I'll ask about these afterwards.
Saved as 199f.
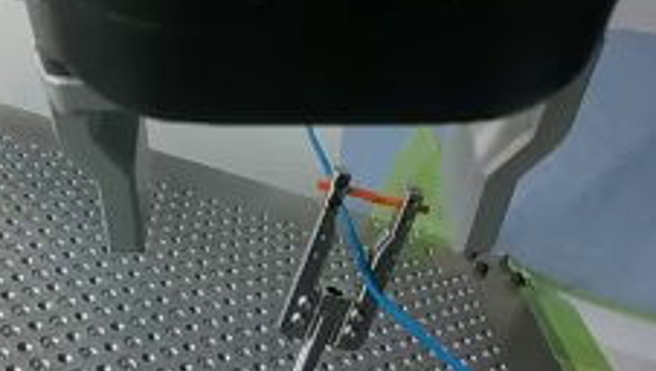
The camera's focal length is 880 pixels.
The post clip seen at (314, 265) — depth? 29.7 centimetres
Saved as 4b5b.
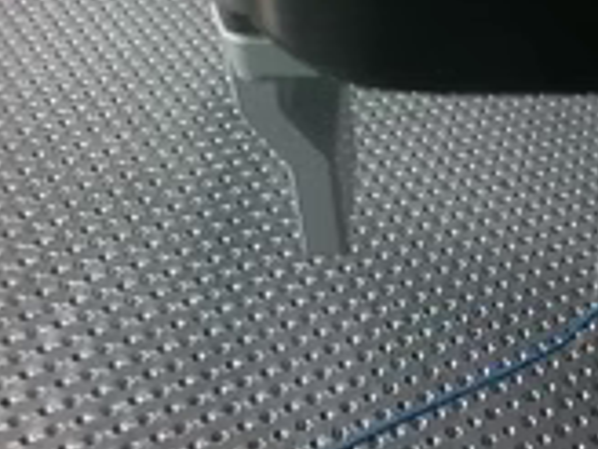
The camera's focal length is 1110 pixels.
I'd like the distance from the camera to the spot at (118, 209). 73.4 centimetres
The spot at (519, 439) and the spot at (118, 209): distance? 29.7 centimetres
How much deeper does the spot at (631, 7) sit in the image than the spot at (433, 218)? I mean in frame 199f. 55.9 centimetres
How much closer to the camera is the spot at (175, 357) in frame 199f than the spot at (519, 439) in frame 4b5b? 15.5 centimetres
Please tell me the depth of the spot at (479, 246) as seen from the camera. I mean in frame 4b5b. 73.3 centimetres
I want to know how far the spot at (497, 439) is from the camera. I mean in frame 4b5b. 60.7 centimetres
